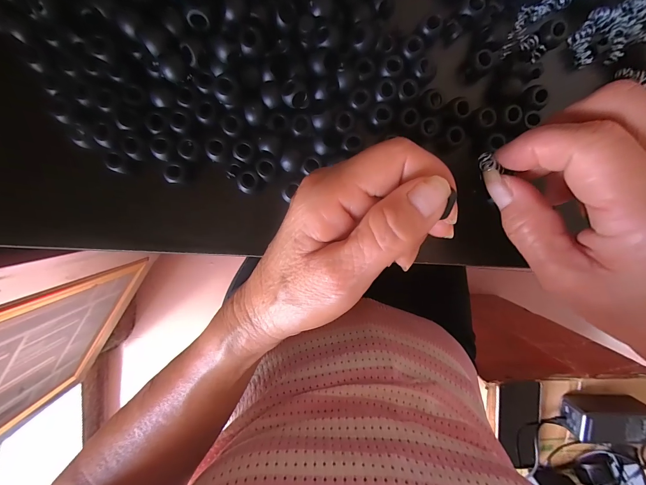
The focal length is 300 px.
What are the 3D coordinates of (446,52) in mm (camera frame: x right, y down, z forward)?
(80, -124, 195)

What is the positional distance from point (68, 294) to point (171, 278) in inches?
17.95

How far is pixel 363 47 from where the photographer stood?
0.173 meters

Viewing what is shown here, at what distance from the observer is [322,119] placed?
178 millimetres

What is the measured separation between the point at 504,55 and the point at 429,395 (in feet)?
0.835

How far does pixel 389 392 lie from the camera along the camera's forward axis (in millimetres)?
249

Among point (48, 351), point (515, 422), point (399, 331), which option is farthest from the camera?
point (48, 351)

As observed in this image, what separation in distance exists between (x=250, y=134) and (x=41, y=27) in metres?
0.128

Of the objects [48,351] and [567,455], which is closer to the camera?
[567,455]

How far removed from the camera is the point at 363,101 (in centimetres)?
18.0

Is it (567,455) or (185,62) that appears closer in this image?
(185,62)

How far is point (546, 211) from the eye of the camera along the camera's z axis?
0.459ft

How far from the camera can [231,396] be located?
0.213 metres

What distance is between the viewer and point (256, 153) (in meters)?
0.179

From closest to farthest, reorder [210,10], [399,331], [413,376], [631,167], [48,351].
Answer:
[631,167] < [210,10] < [413,376] < [399,331] < [48,351]

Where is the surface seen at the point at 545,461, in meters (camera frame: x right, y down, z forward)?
(0.389, 0.381, 0.521)

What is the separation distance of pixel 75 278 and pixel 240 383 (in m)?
0.513

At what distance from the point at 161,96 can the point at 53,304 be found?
1.818 ft

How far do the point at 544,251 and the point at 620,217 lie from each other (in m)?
0.033

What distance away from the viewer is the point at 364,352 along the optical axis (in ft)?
0.890

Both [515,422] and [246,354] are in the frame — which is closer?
[246,354]

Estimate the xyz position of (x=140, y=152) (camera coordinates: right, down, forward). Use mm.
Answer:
(-109, -54, 178)

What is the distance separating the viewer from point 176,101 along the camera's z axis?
0.175m
